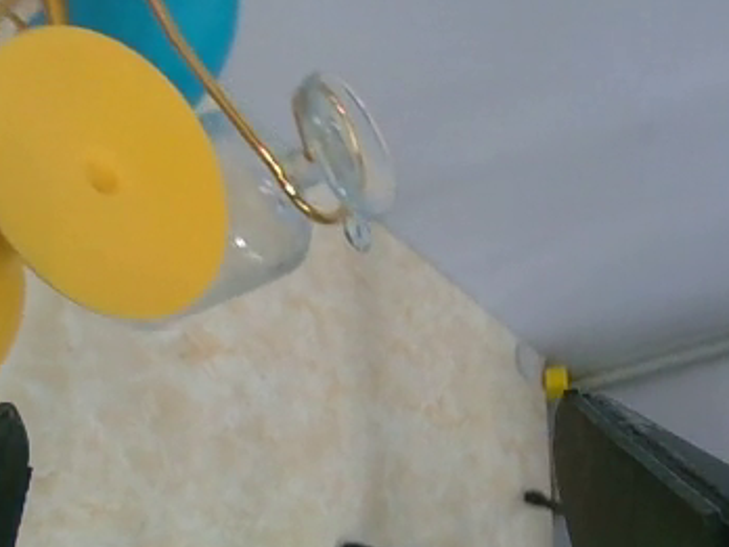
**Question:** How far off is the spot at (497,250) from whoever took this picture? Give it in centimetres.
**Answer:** 100

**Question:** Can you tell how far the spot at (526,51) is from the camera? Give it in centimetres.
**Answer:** 77

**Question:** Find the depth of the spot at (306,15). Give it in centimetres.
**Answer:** 75

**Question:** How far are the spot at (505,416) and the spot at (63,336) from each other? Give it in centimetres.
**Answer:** 58

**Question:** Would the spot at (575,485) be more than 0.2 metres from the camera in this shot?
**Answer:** no

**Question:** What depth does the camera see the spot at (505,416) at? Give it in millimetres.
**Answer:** 1036

